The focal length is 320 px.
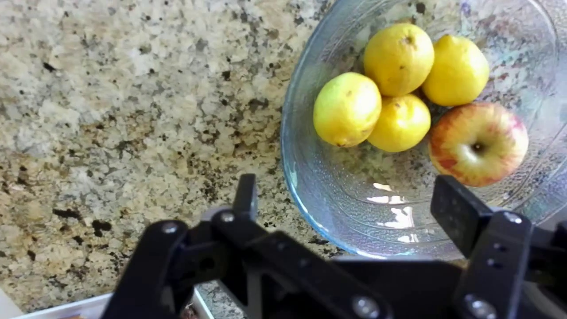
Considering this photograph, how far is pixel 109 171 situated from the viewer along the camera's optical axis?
0.372 meters

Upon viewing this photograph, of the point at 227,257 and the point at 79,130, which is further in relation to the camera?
the point at 79,130

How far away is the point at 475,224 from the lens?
0.414 feet

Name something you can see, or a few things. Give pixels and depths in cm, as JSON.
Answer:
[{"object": "lemons", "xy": [348, 109], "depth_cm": 25.9}, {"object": "apple", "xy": [479, 145], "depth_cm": 29.6}]

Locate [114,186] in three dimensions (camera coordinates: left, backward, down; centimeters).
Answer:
(20.1, -38.2, 3.1)

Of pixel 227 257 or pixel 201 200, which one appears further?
pixel 201 200

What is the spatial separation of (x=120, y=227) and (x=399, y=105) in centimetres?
35.9

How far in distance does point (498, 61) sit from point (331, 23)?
216 millimetres

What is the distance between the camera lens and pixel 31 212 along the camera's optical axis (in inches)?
15.41

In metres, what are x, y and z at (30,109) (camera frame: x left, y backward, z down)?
(0.260, -0.332, -0.052)

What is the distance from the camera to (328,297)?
71 mm

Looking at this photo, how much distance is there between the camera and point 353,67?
1.083ft

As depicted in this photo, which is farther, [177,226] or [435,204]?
[435,204]

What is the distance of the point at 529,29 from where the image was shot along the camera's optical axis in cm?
32.2

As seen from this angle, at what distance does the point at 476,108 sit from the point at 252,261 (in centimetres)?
28.0

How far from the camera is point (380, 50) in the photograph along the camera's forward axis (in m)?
0.265

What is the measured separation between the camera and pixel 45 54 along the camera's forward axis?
1.012 ft

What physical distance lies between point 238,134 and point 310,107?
0.324 ft
